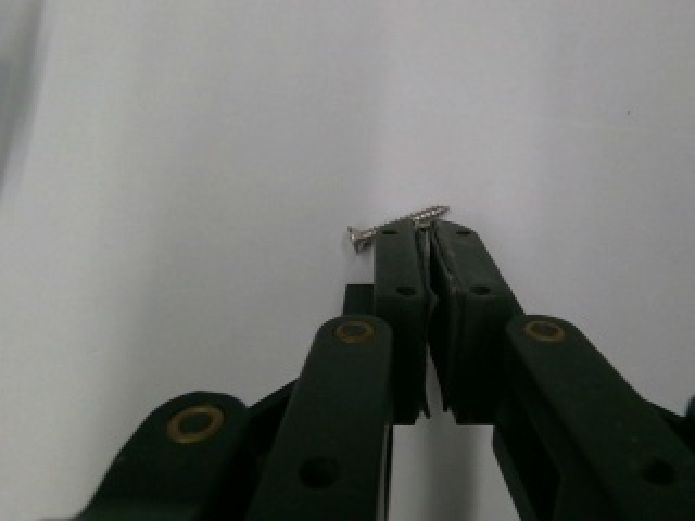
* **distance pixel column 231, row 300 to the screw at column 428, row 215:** 5 cm
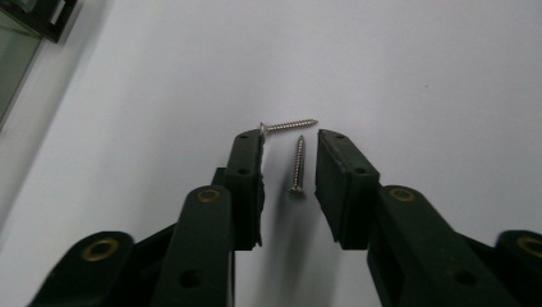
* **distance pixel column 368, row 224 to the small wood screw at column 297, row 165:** 4 cm
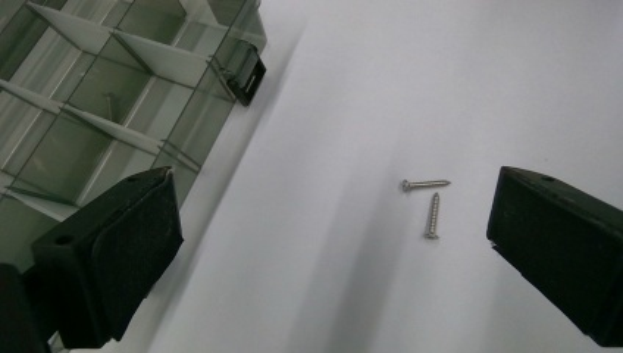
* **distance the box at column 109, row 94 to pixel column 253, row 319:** 15 cm
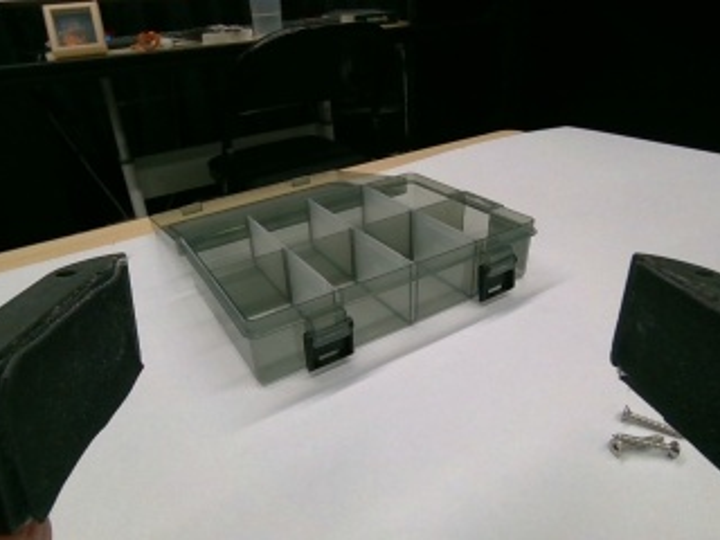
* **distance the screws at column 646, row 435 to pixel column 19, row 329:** 23 cm
